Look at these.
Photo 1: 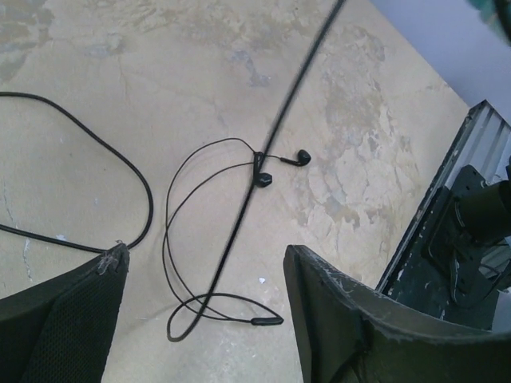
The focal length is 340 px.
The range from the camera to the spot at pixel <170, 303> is 25.7 centimeters.
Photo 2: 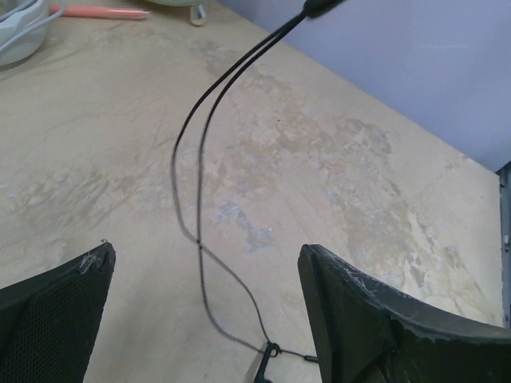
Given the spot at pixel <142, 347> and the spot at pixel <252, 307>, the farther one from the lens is the spot at pixel <252, 307>.
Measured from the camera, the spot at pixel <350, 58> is 56.5 centimeters away.
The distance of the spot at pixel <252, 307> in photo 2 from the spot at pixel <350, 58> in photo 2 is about 45.4 centimeters.
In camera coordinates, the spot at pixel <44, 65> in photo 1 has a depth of 28.5 centimeters.
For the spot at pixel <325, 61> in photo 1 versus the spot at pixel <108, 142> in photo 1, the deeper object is the spot at pixel <325, 61> in photo 1.
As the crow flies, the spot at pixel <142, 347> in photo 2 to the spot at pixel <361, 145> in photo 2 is 35.5 centimeters.
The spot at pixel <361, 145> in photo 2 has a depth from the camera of 45.4 centimeters.
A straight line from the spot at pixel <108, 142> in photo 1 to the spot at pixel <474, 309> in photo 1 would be 42.6 centimeters long.
